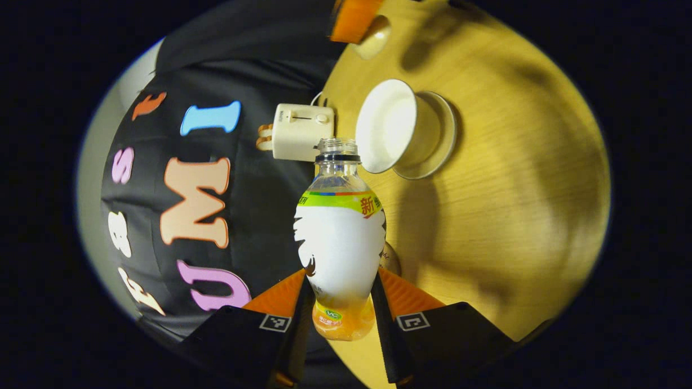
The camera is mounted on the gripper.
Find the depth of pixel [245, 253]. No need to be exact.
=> Pixel [245, 253] sits about 53 cm away.
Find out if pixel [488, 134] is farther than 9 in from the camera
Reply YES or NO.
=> NO.
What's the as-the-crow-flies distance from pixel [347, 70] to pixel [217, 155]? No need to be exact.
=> That's roughly 59 cm.
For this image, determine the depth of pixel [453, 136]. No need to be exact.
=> Depth: 13 cm.
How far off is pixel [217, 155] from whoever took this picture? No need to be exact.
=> Approximately 57 cm.
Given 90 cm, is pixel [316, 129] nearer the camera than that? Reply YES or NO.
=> YES.
